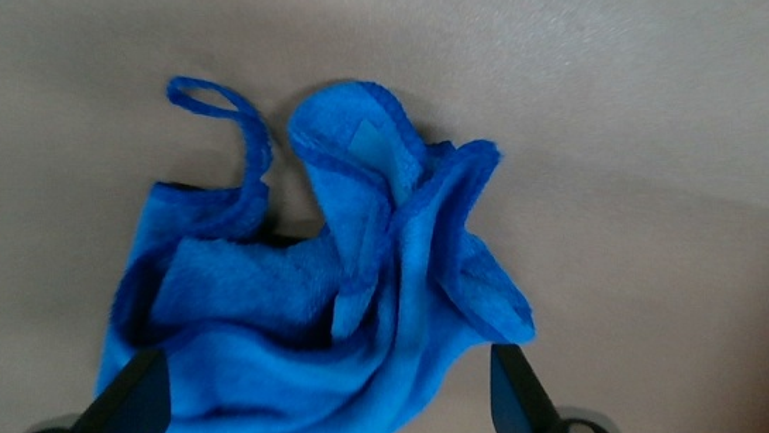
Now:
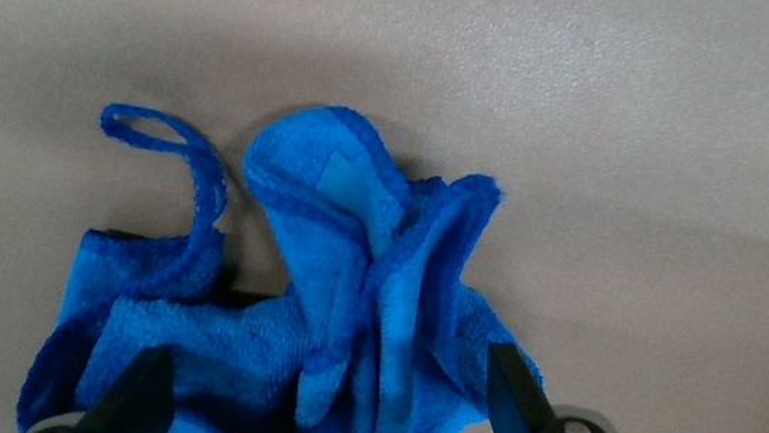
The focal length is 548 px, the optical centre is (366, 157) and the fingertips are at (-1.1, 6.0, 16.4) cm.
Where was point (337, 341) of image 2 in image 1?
[367, 270]
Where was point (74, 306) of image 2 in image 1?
[145, 244]
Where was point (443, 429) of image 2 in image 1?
[448, 349]
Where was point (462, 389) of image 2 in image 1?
[464, 314]
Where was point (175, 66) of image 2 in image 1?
[228, 45]
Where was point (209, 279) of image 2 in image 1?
[257, 224]
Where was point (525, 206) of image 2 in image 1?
[521, 167]
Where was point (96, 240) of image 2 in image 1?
[164, 190]
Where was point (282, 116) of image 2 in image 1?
[320, 89]
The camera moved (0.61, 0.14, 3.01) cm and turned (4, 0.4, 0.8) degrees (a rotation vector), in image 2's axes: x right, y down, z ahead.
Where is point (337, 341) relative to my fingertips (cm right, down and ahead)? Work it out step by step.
In image 1: (367, 270)
Lens distortion: small, but the parallax is too slight for a reliable depth
Depth by eye ~ 13.6 cm
Right of the camera = (x - centre x) * depth / focal length = (337 - 366) * 13.6 / 548 = -0.7 cm
Down from the camera = (y - centre y) * depth / focal length = (341 - 157) * 13.6 / 548 = 4.6 cm
Offset = (right, down, depth) - fingertips = (-0.7, 4.6, 13.6) - (-1.1, 6.0, 16.4) = (0.4, -1.4, -2.8) cm
If I closed now, would that point be between the fingertips? maybe
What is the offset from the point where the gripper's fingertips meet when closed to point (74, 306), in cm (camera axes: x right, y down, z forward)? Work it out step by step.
In image 1: (145, 244)
Lens distortion: small
Corrected for the turn = (145, 244) rotated by (-4, -0.4, -0.8) degrees = (139, 287)
Disparity in x = 139 - 74 = 65 px
Pixels from centre = 139 - 366 = -227 px
Depth = (focal length * move right - pixels from centre * move ahead) / disparity = (548 * 0.61 - (-227) * 3.01) / 65 = (334.28 - (-683.27)) / 65 = 1017.55 / 65 = 15.7 cm
Right of the camera = (x - centre x) * depth / focal length = (74 - 366) * 15.7 / 548 = -8.4 cm
Down from the camera = (y - centre y) * depth / focal length = (306 - 157) * 15.7 / 548 = 4.3 cm
Offset = (right, down, depth) - fingertips = (-8.4, 4.3, 15.7) - (-1.1, 6.0, 16.4) = (-7.3, -1.7, -0.7) cm
If I closed now, would that point be between the fingertips? no
